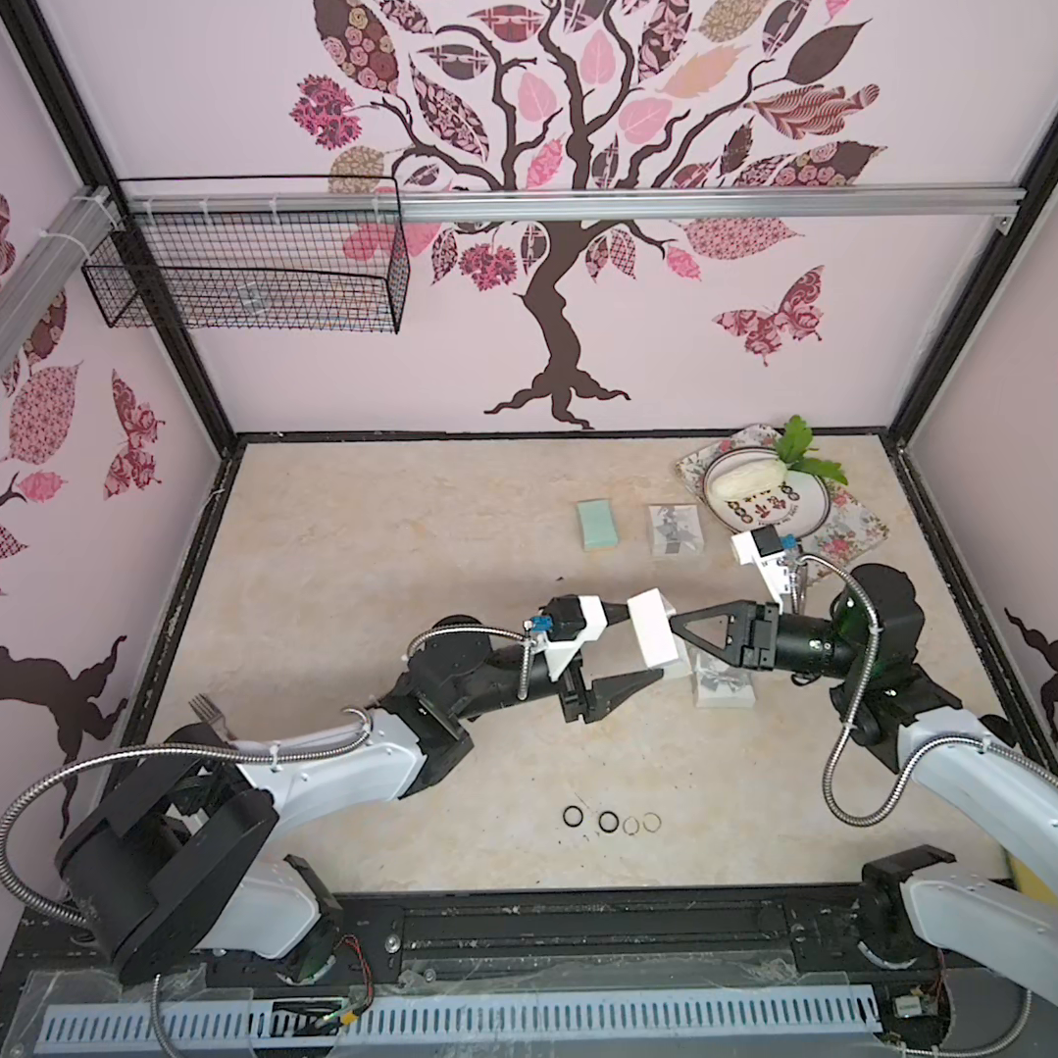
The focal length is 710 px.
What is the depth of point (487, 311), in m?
1.10
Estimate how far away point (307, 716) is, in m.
0.92
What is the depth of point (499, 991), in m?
0.73
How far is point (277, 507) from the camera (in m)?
1.13
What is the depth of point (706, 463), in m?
1.18
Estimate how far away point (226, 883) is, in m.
0.44
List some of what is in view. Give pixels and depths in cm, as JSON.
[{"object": "mint green box lid", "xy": [597, 529], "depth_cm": 107.4}, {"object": "white toy radish", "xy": [793, 449], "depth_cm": 116.1}, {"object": "black base rail", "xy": [753, 937], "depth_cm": 76.3}, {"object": "black corner frame post", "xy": [1016, 238], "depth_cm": 96.5}, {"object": "black wire basket", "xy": [280, 254], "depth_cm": 96.9}, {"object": "white slotted cable duct", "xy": [746, 1009], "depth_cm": 71.8}]
